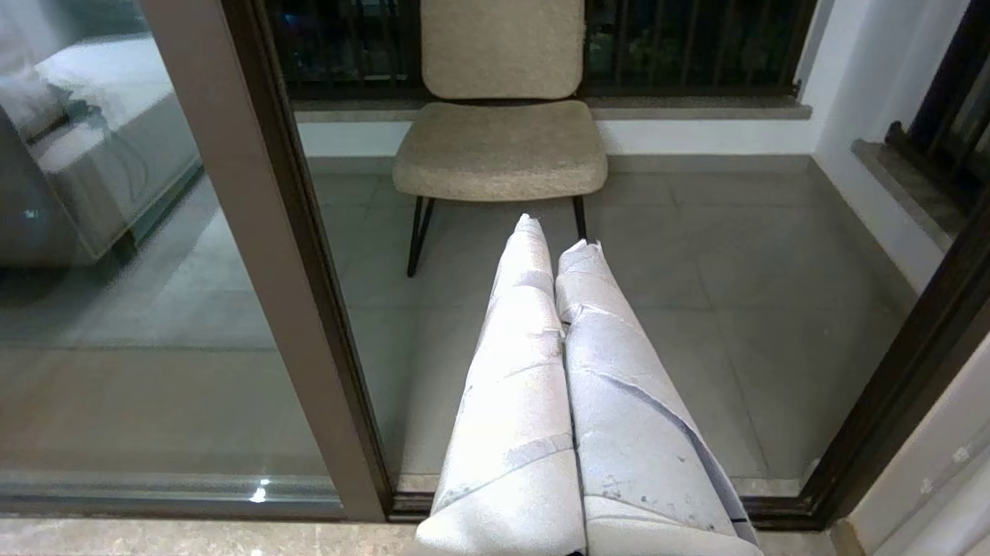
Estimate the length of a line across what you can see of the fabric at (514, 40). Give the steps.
True span ≈ 51.2 cm
Endpoints: (421, 40), (582, 40)
Span in pixels = 582 − 421 = 161 px
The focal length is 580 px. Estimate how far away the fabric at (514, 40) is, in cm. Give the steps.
Depth = focal length × true span ÷ span in pixels = 580 × 51.2 ÷ 161 = 184.4 cm
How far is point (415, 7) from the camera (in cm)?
200.6
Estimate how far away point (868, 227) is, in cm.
184.6
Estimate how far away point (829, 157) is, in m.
2.053
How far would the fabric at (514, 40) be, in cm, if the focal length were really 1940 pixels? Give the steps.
Depth = focal length × true span ÷ span in pixels = 1940 × 51.2 ÷ 161 = 616.9 cm
